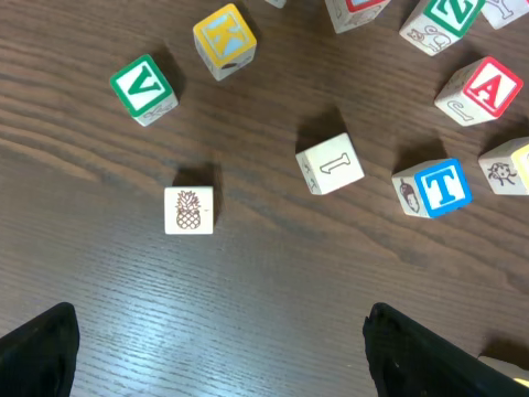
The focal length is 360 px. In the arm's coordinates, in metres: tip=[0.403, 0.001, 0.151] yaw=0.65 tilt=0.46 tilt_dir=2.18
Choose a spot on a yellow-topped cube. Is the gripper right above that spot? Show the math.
Yellow-topped cube: at (224, 39)
Spot straight below the gripper: (212, 246)
Offset right in the image ≈ 0.005 m
Offset up in the image ≈ 0.133 m
Image right, in the arm's axes = (cos(yaw), sin(yaw)) = (cos(0.65), sin(0.65)) = (0.796, 0.605)
Image up, in the arm's axes = (-sin(yaw), cos(yaw)) = (-0.605, 0.796)
Move = offset right · image right + offset up · image up = 0.005 · (0.796, 0.605) + 0.133 · (-0.605, 0.796) = (-0.076, 0.109) m
Goal = tip + move = (0.403, 0.001) + (-0.076, 0.109) = (0.327, 0.110) m
Length of the move = √((-0.076)² + 0.109²) = 0.133 m
Lined up (within 0.02 m)? 0.133 ≥ 0.02, so no
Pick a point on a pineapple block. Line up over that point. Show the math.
Pineapple block: at (187, 200)
Spot straight below the gripper: (212, 246)
Offset right in the image ≈ -0.016 m
Offset up in the image ≈ 0.034 m
Image right, in the arm's axes = (cos(yaw), sin(yaw)) = (cos(0.65), sin(0.65)) = (0.796, 0.605)
Image up, in the arm's axes = (-sin(yaw), cos(yaw)) = (-0.605, 0.796)
Move = offset right · image right + offset up · image up = -0.016 · (0.796, 0.605) + 0.034 · (-0.605, 0.796) = (-0.033, 0.017) m
Goal = tip + move = (0.403, 0.001) + (-0.033, 0.017) = (0.370, 0.018) m
Length of the move = √((-0.033)² + 0.017²) = 0.037 m
Lined up already (within 0.02 m)? 0.037 ≥ 0.02, so no
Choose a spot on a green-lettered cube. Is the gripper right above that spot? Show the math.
Green-lettered cube: at (143, 89)
Spot straight below the gripper: (212, 246)
Offset right in the image ≈ -0.044 m
Offset up in the image ≈ 0.101 m
Image right, in the arm's axes = (cos(yaw), sin(yaw)) = (cos(0.65), sin(0.65)) = (0.796, 0.605)
Image up, in the arm's axes = (-sin(yaw), cos(yaw)) = (-0.605, 0.796)
Move = offset right · image right + offset up · image up = -0.044 · (0.796, 0.605) + 0.101 · (-0.605, 0.796) = (-0.096, 0.054) m
Goal = tip + move = (0.403, 0.001) + (-0.096, 0.054) = (0.307, 0.055) m
Length of the move = √((-0.096)² + 0.054²) = 0.110 m
Lined up (within 0.02 m)? 0.110 ≥ 0.02, so no
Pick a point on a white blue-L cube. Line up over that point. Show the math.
White blue-L cube: at (432, 189)
Spot straight below the gripper: (212, 246)
Offset right in the image ≈ 0.137 m
Offset up in the image ≈ 0.042 m
Image right, in the arm's axes = (cos(yaw), sin(yaw)) = (cos(0.65), sin(0.65)) = (0.796, 0.605)
Image up, in the arm's axes = (-sin(yaw), cos(yaw)) = (-0.605, 0.796)
Move = offset right · image right + offset up · image up = 0.137 · (0.796, 0.605) + 0.042 · (-0.605, 0.796) = (0.084, 0.116) m
Goal = tip + move = (0.403, 0.001) + (0.084, 0.116) = (0.487, 0.117) m
Length of the move = √(0.084² + 0.116²) = 0.143 m
Lined up already (within 0.02 m)? 0.143 ≥ 0.02, so no
